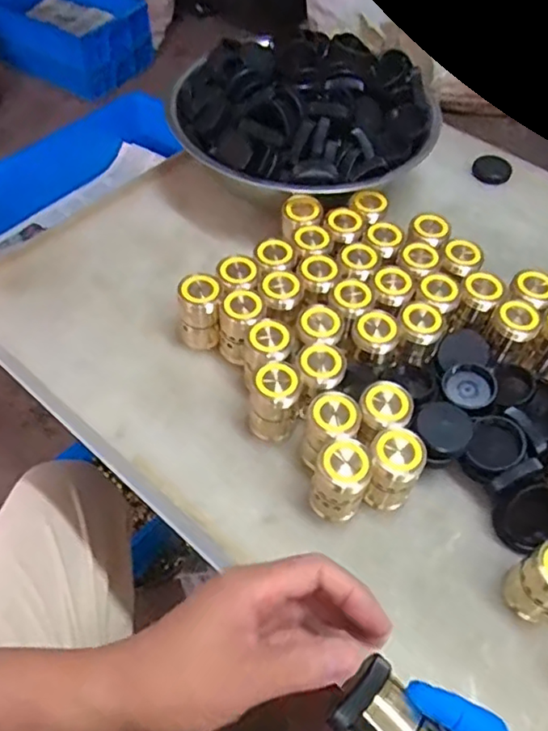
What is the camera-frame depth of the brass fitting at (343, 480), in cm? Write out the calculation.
Opposite edges: (353, 439), (328, 521)
Physical size across the line of sight ≈ 6.2 cm
Size in the image = sqrt((353 - 328)^2 + (521 - 439)^2) = 86 px
Focal length ≈ 580 px
Distance from the camera = focal length * physical size / size in the image = 580 * 6.2 / 86 = 41.8 cm
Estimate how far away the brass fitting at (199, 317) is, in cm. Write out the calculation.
Opposite edges: (199, 273), (199, 351)
Physical size across the line of sight ≈ 6.8 cm
Size in the image = 351 - 273 = 78 px
Distance from the camera = focal length * physical size / size in the image = 580 * 6.8 / 78 = 50.6 cm
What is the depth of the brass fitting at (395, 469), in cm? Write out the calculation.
Opposite edges: (393, 427), (393, 510)
Physical size across the line of sight ≈ 6.2 cm
Size in the image = 510 - 427 = 83 px
Distance from the camera = focal length * physical size / size in the image = 580 * 6.2 / 83 = 43.3 cm
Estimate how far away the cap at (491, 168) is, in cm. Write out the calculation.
Opposite edges: (471, 170), (512, 170)
Physical size across the line of sight ≈ 4.8 cm
Size in the image = 512 - 471 = 41 px
Distance from the camera = focal length * physical size / size in the image = 580 * 4.8 / 41 = 67.9 cm
